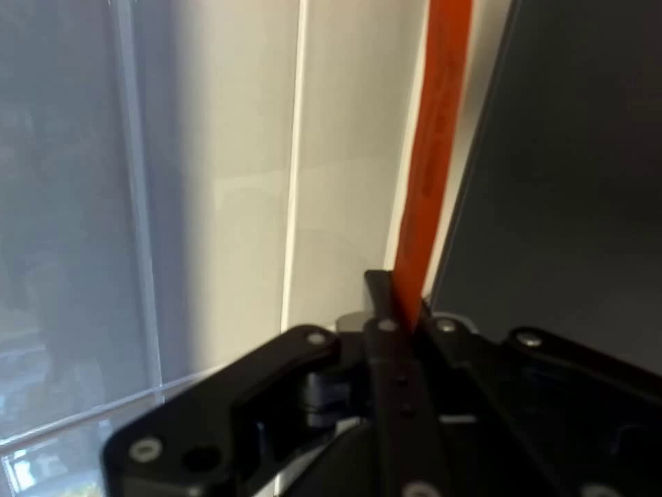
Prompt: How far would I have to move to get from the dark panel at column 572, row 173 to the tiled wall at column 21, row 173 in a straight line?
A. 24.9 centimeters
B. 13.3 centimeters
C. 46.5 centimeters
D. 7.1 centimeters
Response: A.

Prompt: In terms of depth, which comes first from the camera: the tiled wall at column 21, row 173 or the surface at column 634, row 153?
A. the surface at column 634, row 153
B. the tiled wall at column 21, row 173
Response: A.

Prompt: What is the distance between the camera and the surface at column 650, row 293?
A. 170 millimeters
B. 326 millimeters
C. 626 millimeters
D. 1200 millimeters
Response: A.

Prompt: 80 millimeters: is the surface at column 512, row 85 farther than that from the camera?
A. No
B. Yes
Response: B.

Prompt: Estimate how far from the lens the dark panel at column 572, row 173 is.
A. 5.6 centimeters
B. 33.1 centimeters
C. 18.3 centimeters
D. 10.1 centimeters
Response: C.

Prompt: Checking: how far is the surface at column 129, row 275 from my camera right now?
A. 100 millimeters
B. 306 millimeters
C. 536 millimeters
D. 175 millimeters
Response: B.

